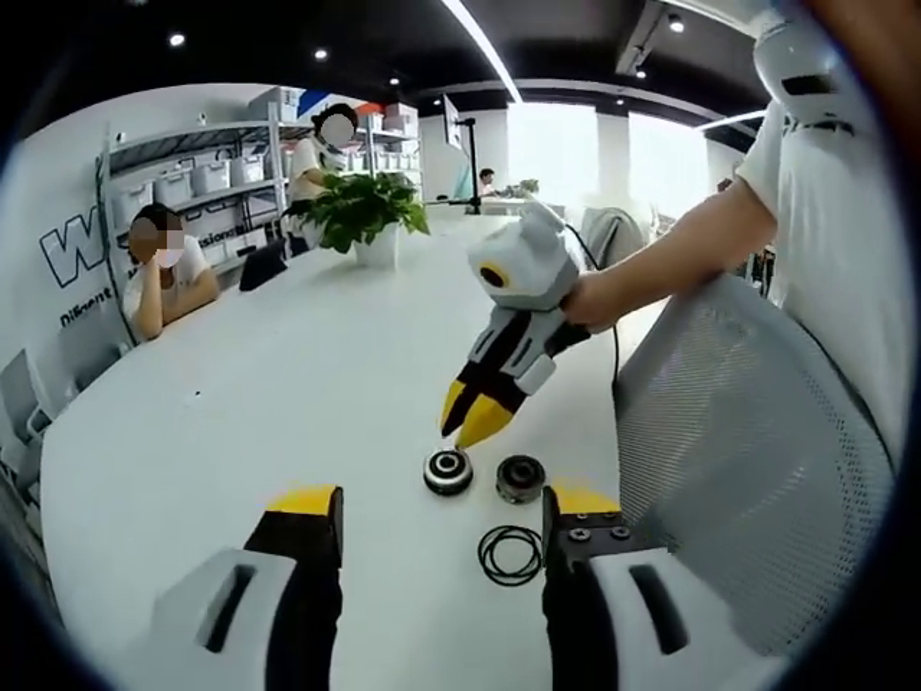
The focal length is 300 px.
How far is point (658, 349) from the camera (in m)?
0.30
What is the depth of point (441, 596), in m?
0.17
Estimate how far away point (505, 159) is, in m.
4.73
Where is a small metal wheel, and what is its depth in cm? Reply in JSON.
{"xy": [446, 471], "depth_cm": 24.7}
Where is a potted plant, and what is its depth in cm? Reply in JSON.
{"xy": [363, 209], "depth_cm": 75.1}
